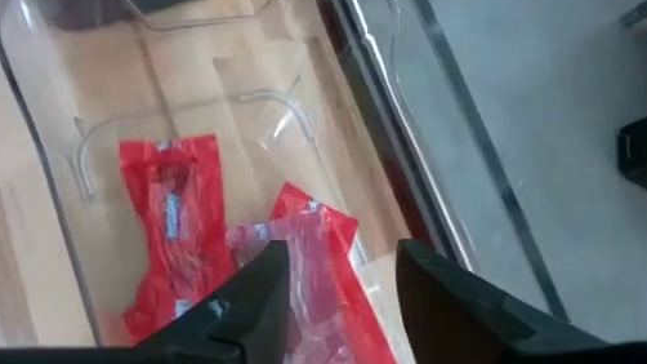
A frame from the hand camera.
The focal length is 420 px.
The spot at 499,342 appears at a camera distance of 6.2 centimetres.
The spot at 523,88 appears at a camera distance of 179.6 centimetres.
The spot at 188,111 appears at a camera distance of 26.2 centimetres.
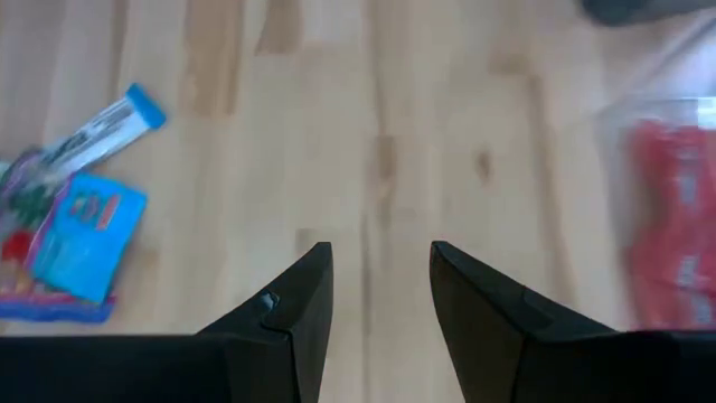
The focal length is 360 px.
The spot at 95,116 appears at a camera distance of 25.2 centimetres.
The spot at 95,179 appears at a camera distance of 22.7 centimetres.
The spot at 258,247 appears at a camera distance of 23.5 centimetres.
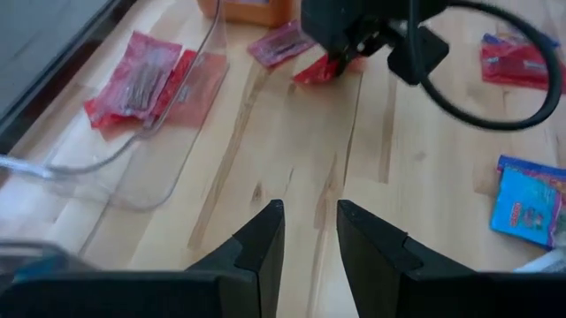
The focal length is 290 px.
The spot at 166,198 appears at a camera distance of 28.5 centimetres.
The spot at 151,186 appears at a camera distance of 29.1 centimetres.
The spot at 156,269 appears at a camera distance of 25.3 centimetres.
